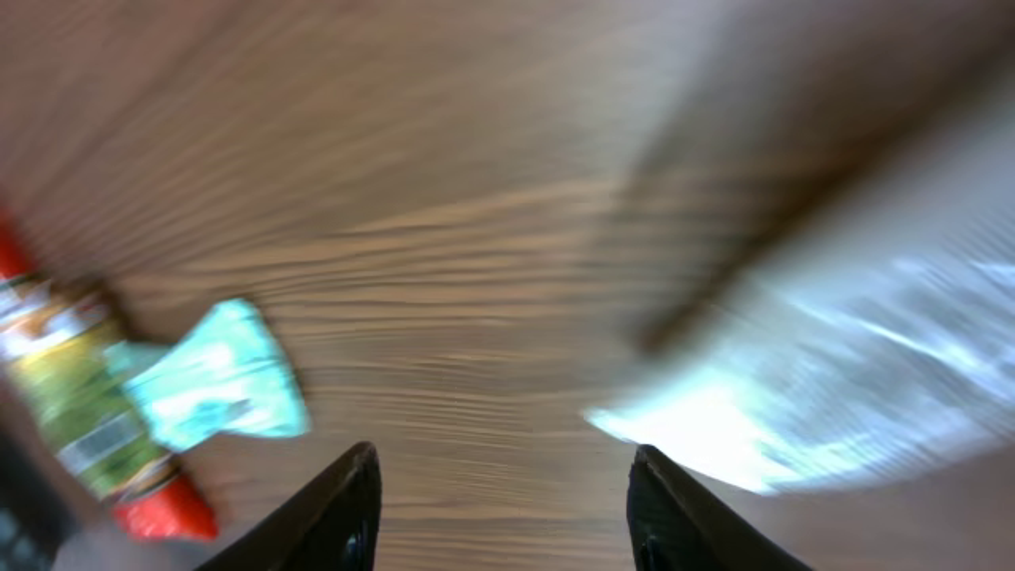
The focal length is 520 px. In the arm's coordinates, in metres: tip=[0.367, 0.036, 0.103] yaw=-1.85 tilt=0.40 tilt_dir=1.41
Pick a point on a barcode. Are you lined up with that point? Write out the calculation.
Barcode: pixel (118, 430)
Spot straight below the gripper: (624, 252)
Gap right in the picture ≈ -0.314 m
Gap up in the picture ≈ -0.172 m
Picture right, in the arm's axes = (cos(yaw), sin(yaw)) = (cos(-1.85), sin(-1.85)) = (-0.276, -0.961)
Picture up, in the arm's axes = (-sin(yaw), cos(yaw)) = (0.961, -0.276)
Move = gap right · picture right + gap up · picture up = -0.314 · (-0.276, -0.961) + (-0.172) · (0.961, -0.276) = (-0.079, 0.349) m
Target = tip + move = (0.367, 0.036) + (-0.079, 0.349) = (0.288, 0.385) m
Distance to move = √((-0.079)² + 0.349²) = 0.358 m
Lined up (within 0.02 m)? 0.358 ≥ 0.02, so no
